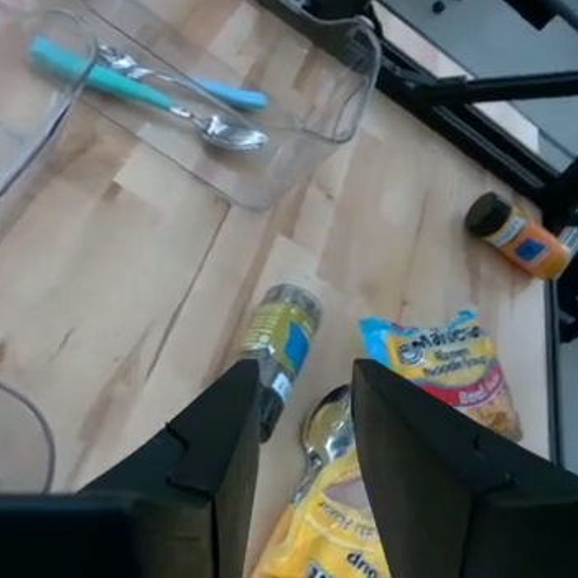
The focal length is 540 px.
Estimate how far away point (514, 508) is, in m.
0.052
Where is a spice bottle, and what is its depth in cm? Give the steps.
Pixel: (496, 221)
Endpoints: (473, 205), (562, 269)
Apparent size = √((562 - 473)² + (269 - 205)²) = 110 px
Physical size ≈ 12.1 cm
Distance = focal length · physical size / apparent size = 540 · 12.1 / 110 = 59.4 cm
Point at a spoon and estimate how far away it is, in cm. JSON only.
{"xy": [226, 132], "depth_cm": 46.6}
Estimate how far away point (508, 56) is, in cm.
303.7
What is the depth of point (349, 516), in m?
0.327
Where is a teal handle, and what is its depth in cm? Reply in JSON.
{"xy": [50, 56], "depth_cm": 40.5}
